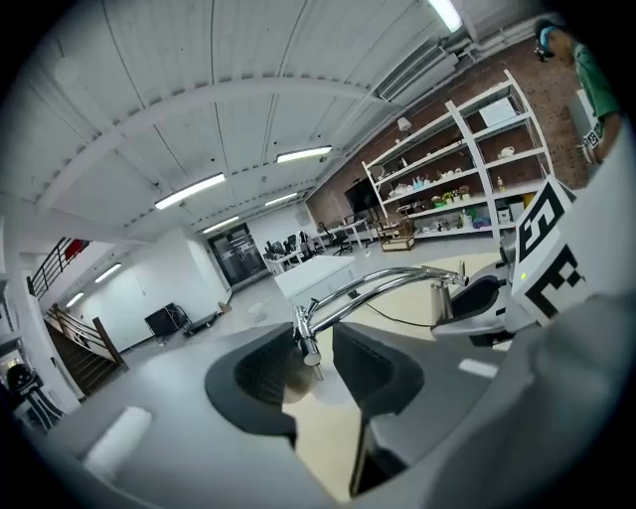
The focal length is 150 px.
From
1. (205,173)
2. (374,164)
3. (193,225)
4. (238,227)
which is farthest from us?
(238,227)

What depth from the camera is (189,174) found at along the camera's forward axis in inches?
80.82

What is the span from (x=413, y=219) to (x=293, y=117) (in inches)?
122.92

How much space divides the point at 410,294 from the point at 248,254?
537.2 centimetres

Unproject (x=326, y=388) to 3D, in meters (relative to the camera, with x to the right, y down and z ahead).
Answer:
(0.030, 0.322, 0.279)

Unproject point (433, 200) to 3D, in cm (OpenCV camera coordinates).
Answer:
(225.8, -96.3, 229.3)

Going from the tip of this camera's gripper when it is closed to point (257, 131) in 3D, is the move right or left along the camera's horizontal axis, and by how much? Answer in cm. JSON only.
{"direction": "left", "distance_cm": 93.1}

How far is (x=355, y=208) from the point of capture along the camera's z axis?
14.257 ft

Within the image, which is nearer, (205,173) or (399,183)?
(205,173)

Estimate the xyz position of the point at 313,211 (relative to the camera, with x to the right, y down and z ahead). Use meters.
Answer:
(-0.007, -1.686, 6.137)

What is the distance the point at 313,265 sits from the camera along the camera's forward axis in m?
1.46

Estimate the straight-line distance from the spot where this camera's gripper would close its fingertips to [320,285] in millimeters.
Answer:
974

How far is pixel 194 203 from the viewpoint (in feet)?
9.94

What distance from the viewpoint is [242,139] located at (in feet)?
6.62

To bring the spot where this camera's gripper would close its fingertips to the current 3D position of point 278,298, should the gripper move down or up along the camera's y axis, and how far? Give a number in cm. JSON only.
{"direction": "down", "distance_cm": 104.6}

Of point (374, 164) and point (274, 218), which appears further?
point (274, 218)

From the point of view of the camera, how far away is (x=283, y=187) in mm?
5231

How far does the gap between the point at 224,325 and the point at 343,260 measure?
3341mm

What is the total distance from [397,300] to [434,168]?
3214 mm

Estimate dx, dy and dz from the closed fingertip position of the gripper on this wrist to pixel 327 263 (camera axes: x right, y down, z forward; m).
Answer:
(0.113, 0.057, 1.195)

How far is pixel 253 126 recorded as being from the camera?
185.0cm

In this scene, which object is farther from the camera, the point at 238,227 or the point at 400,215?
the point at 238,227

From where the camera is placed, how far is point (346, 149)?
3890 mm

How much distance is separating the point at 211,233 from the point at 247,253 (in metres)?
1.55

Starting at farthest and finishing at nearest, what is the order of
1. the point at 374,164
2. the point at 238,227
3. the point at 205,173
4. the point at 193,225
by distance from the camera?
the point at 238,227 > the point at 193,225 > the point at 374,164 > the point at 205,173

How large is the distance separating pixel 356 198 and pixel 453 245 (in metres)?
2.82

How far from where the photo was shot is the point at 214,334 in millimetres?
2649
